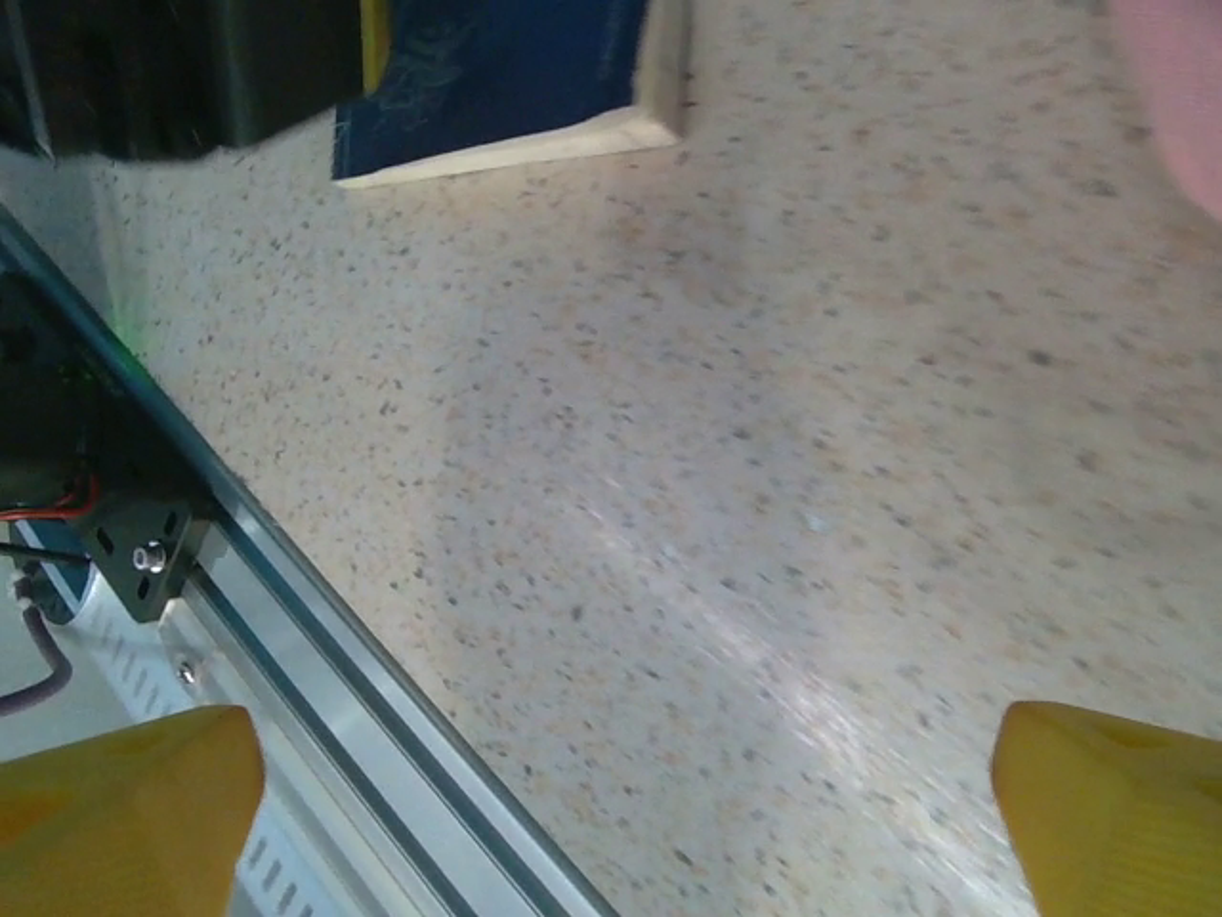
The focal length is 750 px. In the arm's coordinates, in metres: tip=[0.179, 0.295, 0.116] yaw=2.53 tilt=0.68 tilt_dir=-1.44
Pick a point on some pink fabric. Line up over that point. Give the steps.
Pink fabric: at (1173, 37)
Spot straight below the gripper: (827, 611)
Error right in the image ≈ 0.072 m
Error up in the image ≈ 0.122 m
Image right, in the arm's axes = (cos(yaw), sin(yaw)) = (cos(2.53), sin(2.53)) = (-0.819, 0.574)
Image up, in the arm's axes = (-sin(yaw), cos(yaw)) = (-0.574, -0.819)
Move = error right * image right + error up * image up = 0.072 * (-0.819, 0.574) + 0.122 * (-0.574, -0.819) = (-0.129, -0.059) m
Goal = tip + move = (0.179, 0.295) + (-0.129, -0.059) = (0.050, 0.236) m
Length of the move = sqrt((-0.129)^2 + (-0.059)^2) = 0.142 m
Lined up already (within 0.02 m)? 0.142 >= 0.02, so no
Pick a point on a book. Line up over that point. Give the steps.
Book: at (493, 85)
Spot straight below the gripper: (827, 611)
Error right in the image ≈ -0.089 m
Error up in the image ≈ 0.149 m
Image right, in the arm's axes = (cos(yaw), sin(yaw)) = (cos(2.53), sin(2.53)) = (-0.819, 0.574)
Image up, in the arm's axes = (-sin(yaw), cos(yaw)) = (-0.574, -0.819)
Move = error right * image right + error up * image up = -0.089 * (-0.819, 0.574) + 0.149 * (-0.574, -0.819) = (-0.013, -0.173) m
Goal = tip + move = (0.179, 0.295) + (-0.013, -0.173) = (0.166, 0.122) m
Length of the move = sqrt((-0.013)^2 + (-0.173)^2) = 0.173 m
Lined up already (within 0.02 m)? 0.173 >= 0.02, so no
